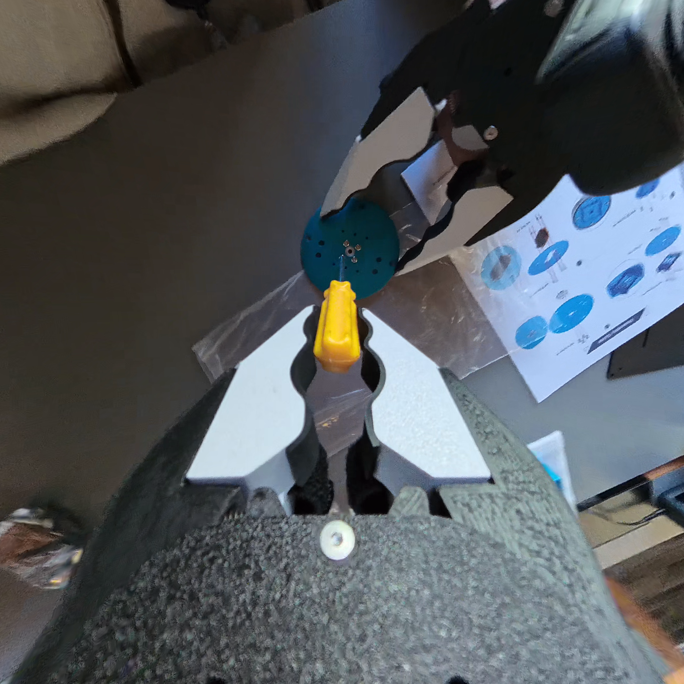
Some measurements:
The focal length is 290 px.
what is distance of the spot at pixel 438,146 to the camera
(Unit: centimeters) 22.5 centimeters.
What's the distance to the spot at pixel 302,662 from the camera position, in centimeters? 3.8 centimeters.
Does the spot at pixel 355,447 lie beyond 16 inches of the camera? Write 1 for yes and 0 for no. 0
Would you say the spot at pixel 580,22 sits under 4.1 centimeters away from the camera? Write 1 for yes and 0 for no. 0
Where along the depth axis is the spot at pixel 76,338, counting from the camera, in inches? 9.0 inches.
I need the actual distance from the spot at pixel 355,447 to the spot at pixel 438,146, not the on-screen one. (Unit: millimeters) 282 millimeters.
